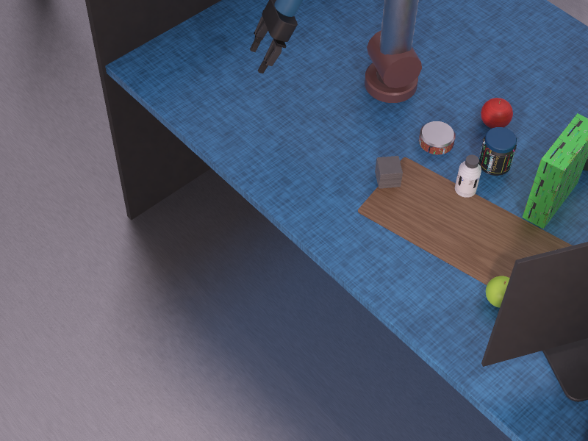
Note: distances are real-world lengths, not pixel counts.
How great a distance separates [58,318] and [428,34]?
1.307 meters

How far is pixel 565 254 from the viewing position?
166.6 cm

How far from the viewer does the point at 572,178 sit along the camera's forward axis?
224.4 centimetres

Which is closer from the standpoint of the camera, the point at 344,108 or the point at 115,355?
the point at 344,108

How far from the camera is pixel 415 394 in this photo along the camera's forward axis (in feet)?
8.914

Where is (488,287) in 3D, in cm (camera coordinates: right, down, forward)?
(41.1, 14.1, 210.1)

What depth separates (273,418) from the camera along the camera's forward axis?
2.667 metres

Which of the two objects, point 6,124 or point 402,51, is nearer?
point 402,51

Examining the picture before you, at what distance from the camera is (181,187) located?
3144 millimetres

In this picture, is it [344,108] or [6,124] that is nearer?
[344,108]

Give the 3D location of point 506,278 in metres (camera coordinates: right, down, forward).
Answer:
(0.449, 0.122, 2.100)

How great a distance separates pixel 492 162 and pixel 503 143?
54 millimetres

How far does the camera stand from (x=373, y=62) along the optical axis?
8.285 ft

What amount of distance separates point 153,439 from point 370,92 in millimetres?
1069

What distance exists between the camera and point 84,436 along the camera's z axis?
2.627m

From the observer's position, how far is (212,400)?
8.850 feet

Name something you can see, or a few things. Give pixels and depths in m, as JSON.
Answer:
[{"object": "block", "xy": [388, 172], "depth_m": 2.281}, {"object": "bottle", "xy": [468, 176], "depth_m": 2.248}]

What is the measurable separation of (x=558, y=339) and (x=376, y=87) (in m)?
0.842
